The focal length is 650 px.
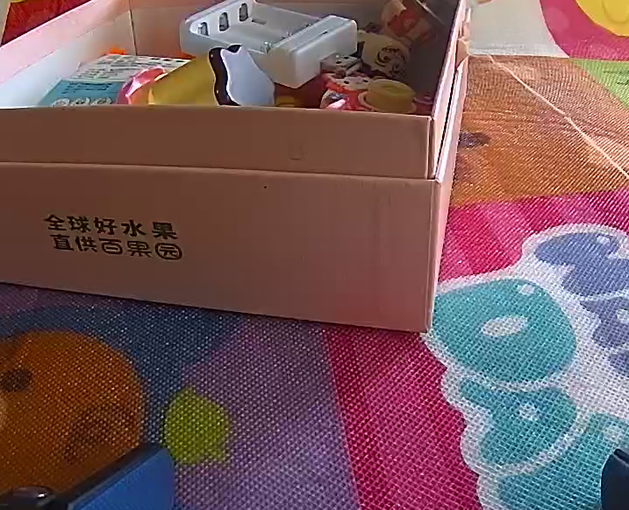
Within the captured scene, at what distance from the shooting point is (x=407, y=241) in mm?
172

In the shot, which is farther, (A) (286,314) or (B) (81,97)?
(B) (81,97)

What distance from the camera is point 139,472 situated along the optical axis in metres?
0.117

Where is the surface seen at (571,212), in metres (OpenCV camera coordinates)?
(0.100, -0.018, 0.241)

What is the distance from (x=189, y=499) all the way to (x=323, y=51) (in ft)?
0.679

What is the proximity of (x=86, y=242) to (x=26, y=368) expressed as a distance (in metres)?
0.044

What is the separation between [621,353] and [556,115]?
0.183m

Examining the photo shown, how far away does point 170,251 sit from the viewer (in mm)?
192

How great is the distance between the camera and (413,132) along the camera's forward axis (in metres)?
0.156

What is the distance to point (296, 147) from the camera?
0.543 feet

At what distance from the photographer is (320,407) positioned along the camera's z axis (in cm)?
17.0

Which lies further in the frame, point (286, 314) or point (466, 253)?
point (466, 253)

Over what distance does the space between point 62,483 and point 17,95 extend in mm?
188

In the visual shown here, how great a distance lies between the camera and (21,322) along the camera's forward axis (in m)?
0.206

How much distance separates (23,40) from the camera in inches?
10.55

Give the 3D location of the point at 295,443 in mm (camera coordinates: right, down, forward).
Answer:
(-5, 47, 160)

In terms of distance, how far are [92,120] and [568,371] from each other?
0.499ft

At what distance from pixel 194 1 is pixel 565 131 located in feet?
0.688

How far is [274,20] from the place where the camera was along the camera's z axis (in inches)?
12.63

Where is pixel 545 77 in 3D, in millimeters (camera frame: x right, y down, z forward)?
(140, -112, 376)

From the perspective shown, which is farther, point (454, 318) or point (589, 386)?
point (454, 318)

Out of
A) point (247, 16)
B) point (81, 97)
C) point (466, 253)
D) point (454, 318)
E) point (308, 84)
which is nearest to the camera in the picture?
point (454, 318)

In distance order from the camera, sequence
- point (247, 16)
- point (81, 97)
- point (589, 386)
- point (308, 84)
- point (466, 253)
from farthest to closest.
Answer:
point (247, 16)
point (308, 84)
point (81, 97)
point (466, 253)
point (589, 386)
